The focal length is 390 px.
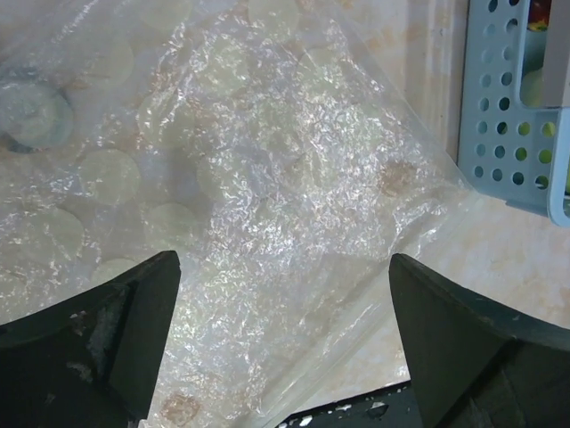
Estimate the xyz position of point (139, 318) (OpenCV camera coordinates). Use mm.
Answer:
(-42, 30, 110)

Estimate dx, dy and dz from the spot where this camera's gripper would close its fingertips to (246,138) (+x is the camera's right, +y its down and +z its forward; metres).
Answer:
(-0.021, -0.063, 0.072)

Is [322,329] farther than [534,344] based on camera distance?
Yes

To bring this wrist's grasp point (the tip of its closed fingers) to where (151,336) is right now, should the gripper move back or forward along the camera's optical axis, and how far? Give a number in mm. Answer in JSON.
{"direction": "back", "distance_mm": 29}

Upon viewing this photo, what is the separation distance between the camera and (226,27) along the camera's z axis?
0.204 meters

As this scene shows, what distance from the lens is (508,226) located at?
320 mm

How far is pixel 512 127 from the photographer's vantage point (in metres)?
0.230

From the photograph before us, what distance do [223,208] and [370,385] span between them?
0.189 meters

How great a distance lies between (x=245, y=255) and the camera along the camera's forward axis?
238 mm

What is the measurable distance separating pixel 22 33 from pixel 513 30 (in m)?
0.257

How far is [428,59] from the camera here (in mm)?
255

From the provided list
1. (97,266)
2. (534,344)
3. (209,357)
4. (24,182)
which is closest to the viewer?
(534,344)

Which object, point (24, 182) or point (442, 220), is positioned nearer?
point (24, 182)

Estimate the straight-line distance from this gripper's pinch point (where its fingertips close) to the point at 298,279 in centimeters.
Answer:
11.0

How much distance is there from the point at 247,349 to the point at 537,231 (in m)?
0.269

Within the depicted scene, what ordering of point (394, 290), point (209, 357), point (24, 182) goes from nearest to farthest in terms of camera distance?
point (394, 290), point (24, 182), point (209, 357)

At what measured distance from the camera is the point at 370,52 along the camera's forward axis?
9.39 inches

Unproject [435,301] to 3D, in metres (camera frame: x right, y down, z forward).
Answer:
(0.041, 0.024, 0.104)

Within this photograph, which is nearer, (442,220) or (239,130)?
(239,130)

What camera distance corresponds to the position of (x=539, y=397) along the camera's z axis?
0.203ft

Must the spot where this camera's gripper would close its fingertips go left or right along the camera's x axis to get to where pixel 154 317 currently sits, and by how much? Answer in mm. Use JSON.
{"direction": "left", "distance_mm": 40}

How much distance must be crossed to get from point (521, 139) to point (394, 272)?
14.4 cm

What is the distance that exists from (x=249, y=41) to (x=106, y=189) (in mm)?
111

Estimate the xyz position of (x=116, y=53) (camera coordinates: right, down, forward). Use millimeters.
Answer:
(-83, -79, 188)

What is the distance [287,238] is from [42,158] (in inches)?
5.56

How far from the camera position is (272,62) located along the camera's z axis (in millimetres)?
217

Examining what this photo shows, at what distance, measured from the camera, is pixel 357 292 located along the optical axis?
10.89 inches
